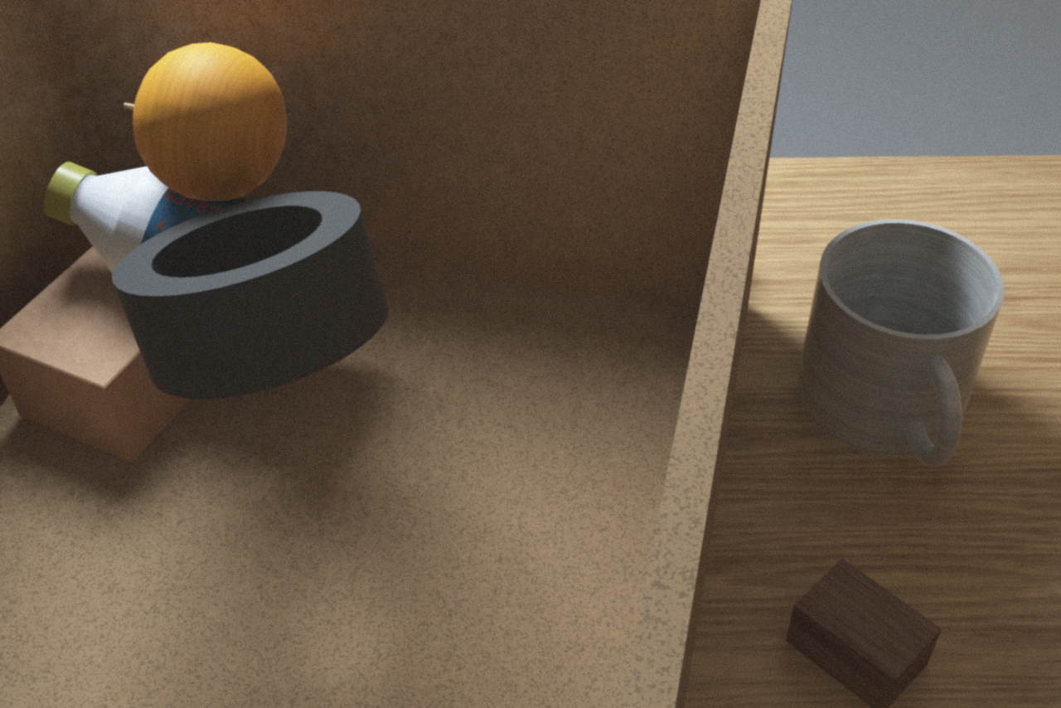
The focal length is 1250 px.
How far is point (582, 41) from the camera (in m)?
0.615
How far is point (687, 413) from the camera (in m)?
0.375
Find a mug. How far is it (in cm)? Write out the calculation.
Position in the image: (889, 368)
Edge pixels: (858, 449), (929, 224)
Size in the image = √((929 − 858)² + (449 − 224)²) = 236 px
Real size ≈ 12.2 cm
Depth = focal length × real size / size in the image = 1250 × 12.2 / 236 = 64.6 cm
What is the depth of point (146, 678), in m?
0.559
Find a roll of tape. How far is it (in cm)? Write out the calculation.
Position in the image: (254, 303)
Edge pixels: (132, 331), (375, 261)
Size in the image = √((375 − 132)² + (331 − 261)²) = 253 px
Real size ≈ 10.5 cm
Depth = focal length × real size / size in the image = 1250 × 10.5 / 253 = 51.9 cm
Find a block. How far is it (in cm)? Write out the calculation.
Position in the image: (862, 635)
Edge pixels: (807, 591), (917, 676)
Size in the image = √((917 − 807)² + (676 − 591)²) = 139 px
Real size ≈ 5.8 cm
Depth = focal length × real size / size in the image = 1250 × 5.8 / 139 = 52.2 cm
